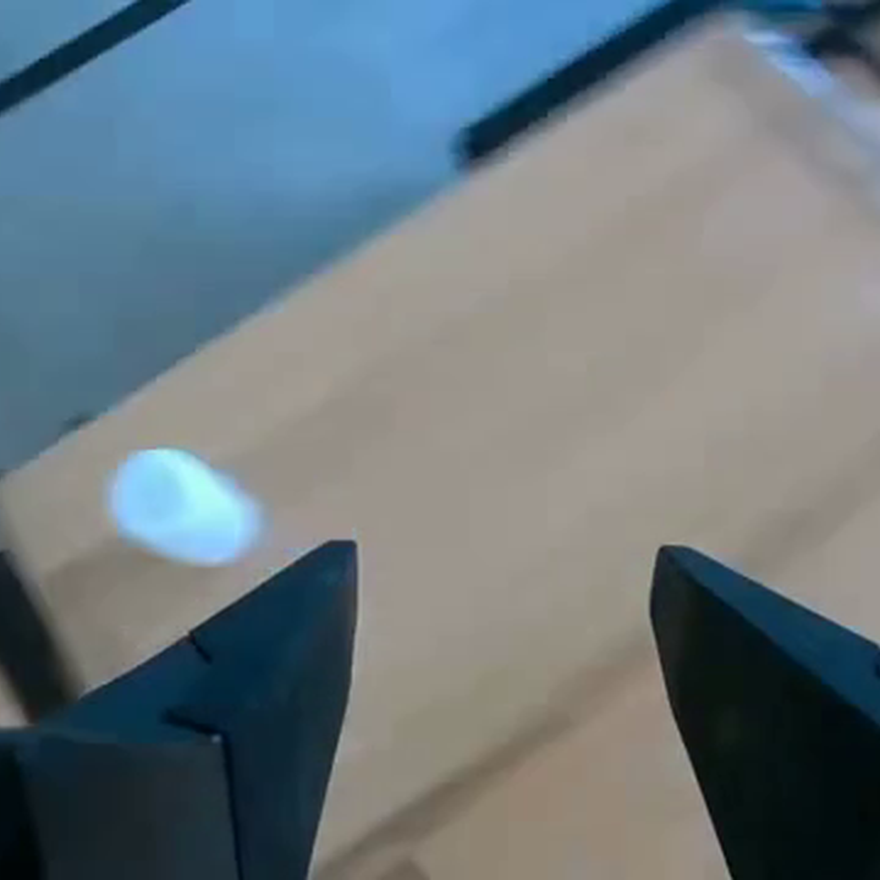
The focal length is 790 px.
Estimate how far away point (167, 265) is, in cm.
147.5
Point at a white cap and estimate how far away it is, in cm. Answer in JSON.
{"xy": [182, 512], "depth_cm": 26.1}
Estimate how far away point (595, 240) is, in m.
0.34
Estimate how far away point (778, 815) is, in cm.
7.1
